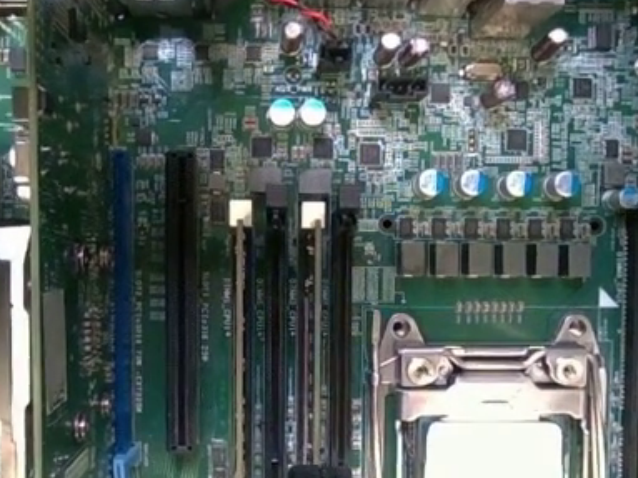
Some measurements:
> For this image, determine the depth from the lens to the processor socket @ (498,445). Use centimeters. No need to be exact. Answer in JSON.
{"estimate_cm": 20}
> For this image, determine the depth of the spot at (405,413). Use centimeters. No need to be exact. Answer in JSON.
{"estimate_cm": 20}
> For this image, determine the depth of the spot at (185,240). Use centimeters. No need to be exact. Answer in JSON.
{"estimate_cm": 20}
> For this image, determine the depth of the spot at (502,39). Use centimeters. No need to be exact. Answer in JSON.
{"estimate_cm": 21}
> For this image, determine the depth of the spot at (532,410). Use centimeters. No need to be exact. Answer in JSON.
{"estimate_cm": 20}
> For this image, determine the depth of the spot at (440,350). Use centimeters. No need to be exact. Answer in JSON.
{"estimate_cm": 20}
